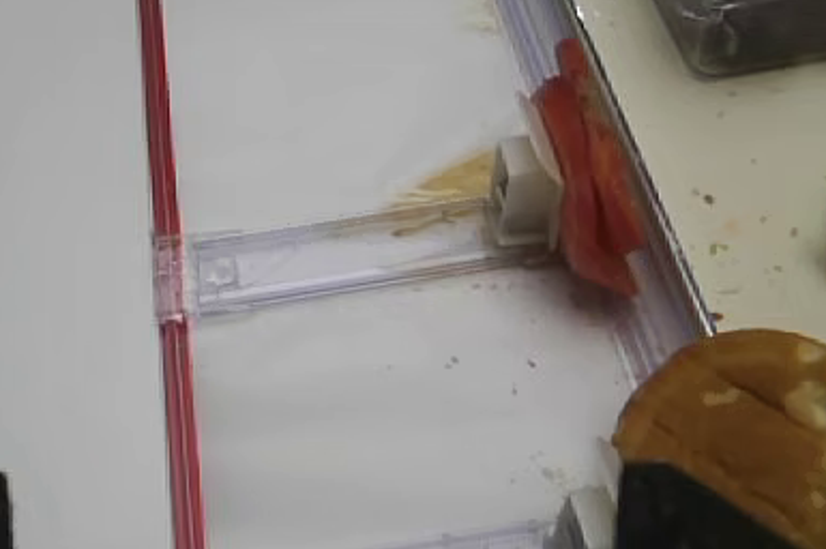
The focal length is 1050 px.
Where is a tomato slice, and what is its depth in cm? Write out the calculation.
Position in the image: (593, 260)
Endpoints: (543, 84), (605, 285)
Span in the image = sqrt((605 - 543)^2 + (285 - 84)^2) = 210 px
True span ≈ 7.8 cm
Distance = focal length * true span / span in the image = 1050 * 7.8 / 210 = 39.0 cm
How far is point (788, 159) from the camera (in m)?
0.42
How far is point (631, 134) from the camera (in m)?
0.42
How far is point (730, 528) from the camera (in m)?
0.10
